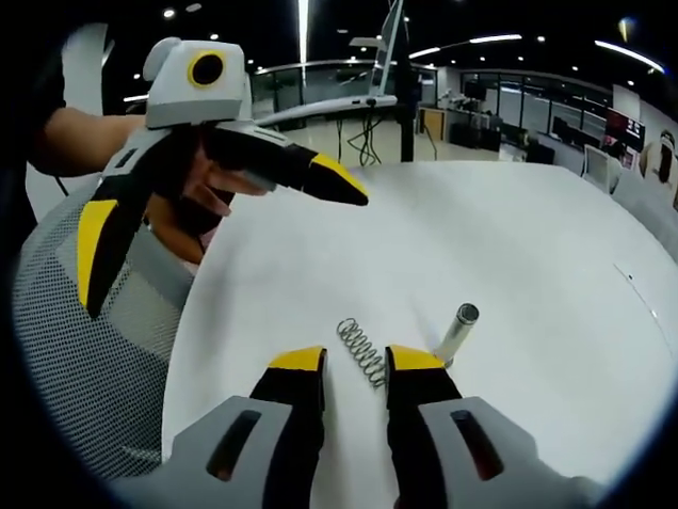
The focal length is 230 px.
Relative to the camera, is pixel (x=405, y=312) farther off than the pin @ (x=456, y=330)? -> Yes.
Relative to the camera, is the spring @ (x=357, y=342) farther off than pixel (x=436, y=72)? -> No.
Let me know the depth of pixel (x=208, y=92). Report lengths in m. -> The camera is 0.106 m from pixel (x=208, y=92).
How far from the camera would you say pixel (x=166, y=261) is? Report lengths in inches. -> Around 7.8 in.
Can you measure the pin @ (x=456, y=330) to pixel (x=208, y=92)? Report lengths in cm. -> Estimated: 21.4 cm.
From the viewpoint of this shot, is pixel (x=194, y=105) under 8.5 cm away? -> No.
